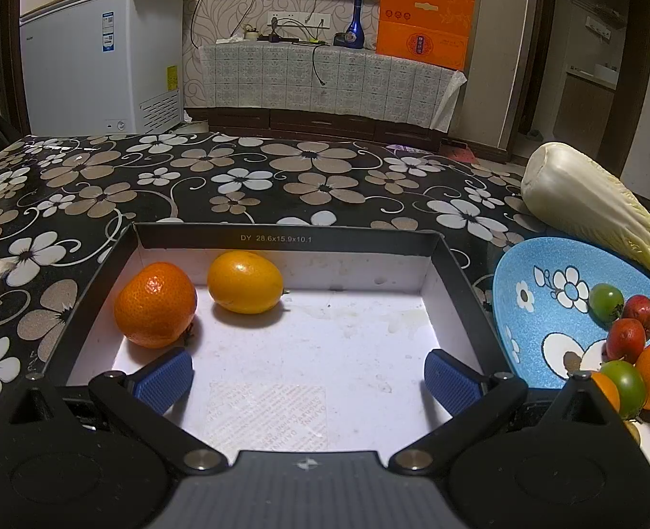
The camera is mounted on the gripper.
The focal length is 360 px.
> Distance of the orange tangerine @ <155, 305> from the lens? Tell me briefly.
That's 0.139 m.
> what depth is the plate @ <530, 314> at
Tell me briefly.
Somewhere near 0.197 m.
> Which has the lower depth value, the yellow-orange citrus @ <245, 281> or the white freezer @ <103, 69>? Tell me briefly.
Looks like the yellow-orange citrus.
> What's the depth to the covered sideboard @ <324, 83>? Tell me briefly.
Estimated at 1.460 m.
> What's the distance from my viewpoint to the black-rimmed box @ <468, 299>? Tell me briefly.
Roughly 0.158 m from the viewpoint.
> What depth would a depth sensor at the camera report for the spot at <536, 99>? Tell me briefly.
It's 2.626 m away.
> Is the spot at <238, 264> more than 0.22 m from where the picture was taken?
nope
